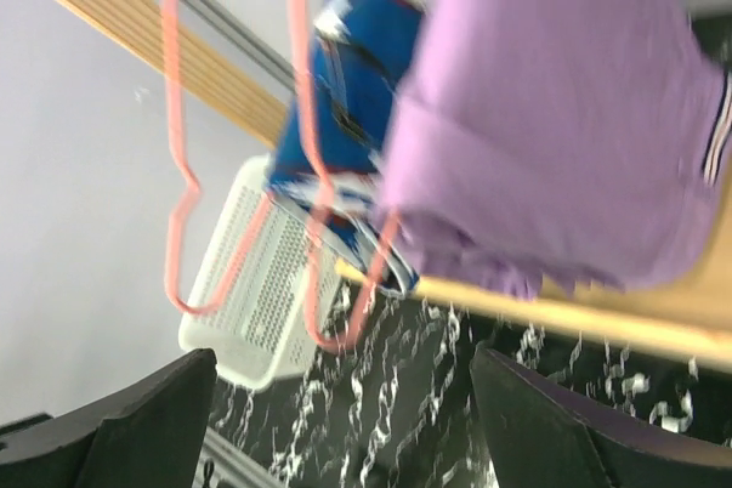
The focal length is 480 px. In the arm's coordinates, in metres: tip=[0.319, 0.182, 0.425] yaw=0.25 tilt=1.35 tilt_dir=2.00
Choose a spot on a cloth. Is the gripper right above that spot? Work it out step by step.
Cloth: at (363, 37)
Where the gripper would land: (622, 455)
Gap right in the image ≈ -0.035 m
Gap up in the image ≈ 0.244 m
Image right, in the arm's axes = (cos(yaw), sin(yaw)) = (cos(0.25), sin(0.25)) = (0.969, 0.247)
Image up, in the arm's axes = (-sin(yaw), cos(yaw)) = (-0.247, 0.969)
Move = gap right * image right + gap up * image up = -0.035 * (0.969, 0.247) + 0.244 * (-0.247, 0.969) = (-0.094, 0.228) m
Target = tip + move = (0.319, 0.182) + (-0.094, 0.228) = (0.225, 0.410) m
Length of the move = sqrt((-0.094)^2 + 0.228^2) = 0.247 m
Lined up (within 0.02 m)? 0.247 >= 0.02, so no
